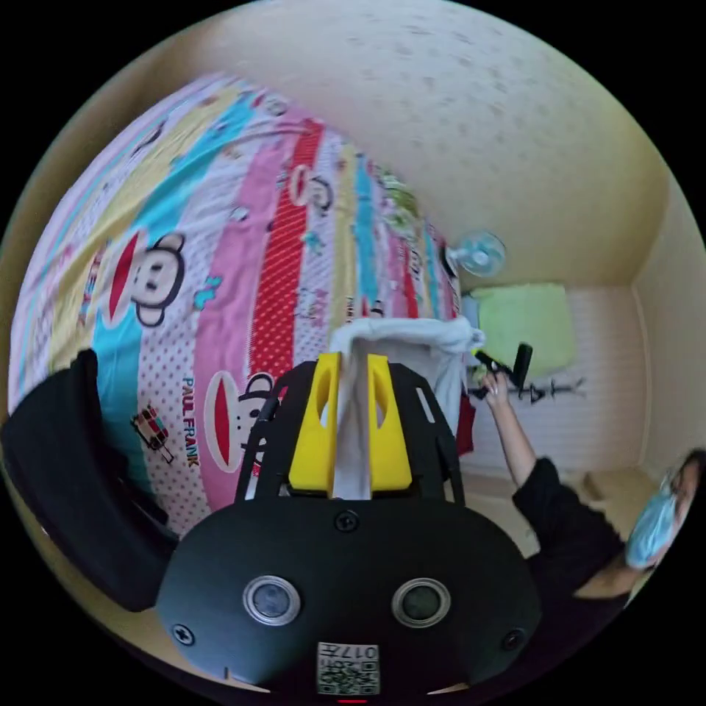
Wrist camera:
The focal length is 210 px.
Q: From the camera's point of view, is the striped bedsheet at (x=220, y=243) more than 0.9m away? Answer yes or no.
A: No
Q: From the camera's point of view, is the point at (x=485, y=224) more than 2.1m away? Answer yes or no.
A: No
Q: From the camera's point of view, is the point at (x=409, y=234) more than 2m away? Answer yes or no.
A: No
Q: From the camera's point of view, is the point at (x=180, y=391) more than 0.63m away? Answer yes or no.
A: No
Q: From the camera's point of view, is the point at (x=192, y=398) more than 0.5m away? Answer yes or no.
A: No
Q: From the camera's point of view, is the point at (x=380, y=525) more than 0.1m away? Answer yes or no.
A: No
